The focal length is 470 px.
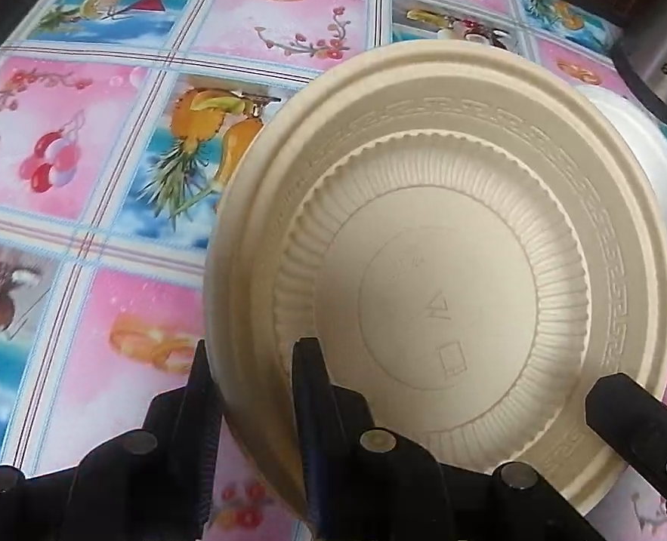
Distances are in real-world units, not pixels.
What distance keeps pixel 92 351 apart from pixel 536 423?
0.643 feet

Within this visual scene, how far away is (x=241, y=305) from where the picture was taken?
0.337ft

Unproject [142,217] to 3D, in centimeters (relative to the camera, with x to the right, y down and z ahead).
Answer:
(-10.3, -2.8, 23.5)

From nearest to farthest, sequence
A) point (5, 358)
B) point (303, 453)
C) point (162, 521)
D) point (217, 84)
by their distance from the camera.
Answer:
point (162, 521), point (303, 453), point (5, 358), point (217, 84)

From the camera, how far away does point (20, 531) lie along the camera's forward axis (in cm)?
5.5

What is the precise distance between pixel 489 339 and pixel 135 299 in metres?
0.165

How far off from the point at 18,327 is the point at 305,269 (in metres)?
0.165

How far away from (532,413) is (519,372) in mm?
16

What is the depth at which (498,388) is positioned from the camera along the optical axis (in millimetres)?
152

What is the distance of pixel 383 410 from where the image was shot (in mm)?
143

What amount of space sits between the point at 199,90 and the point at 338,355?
0.216 metres

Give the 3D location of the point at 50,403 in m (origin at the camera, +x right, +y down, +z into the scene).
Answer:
(-0.133, 0.068, 0.188)

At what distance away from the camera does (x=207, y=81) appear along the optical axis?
0.926 ft

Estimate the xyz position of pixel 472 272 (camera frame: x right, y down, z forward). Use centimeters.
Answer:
(4.8, 0.1, 15.6)

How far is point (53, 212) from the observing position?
226 mm

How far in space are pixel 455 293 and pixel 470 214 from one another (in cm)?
2.8

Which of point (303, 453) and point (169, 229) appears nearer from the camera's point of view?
point (303, 453)

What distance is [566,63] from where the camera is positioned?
37.1 centimetres

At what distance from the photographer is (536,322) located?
0.156m

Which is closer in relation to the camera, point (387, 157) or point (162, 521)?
point (162, 521)

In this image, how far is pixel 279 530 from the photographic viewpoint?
189 mm

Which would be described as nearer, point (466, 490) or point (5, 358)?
point (466, 490)

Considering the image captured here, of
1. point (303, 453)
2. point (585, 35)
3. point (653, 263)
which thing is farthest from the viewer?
point (585, 35)
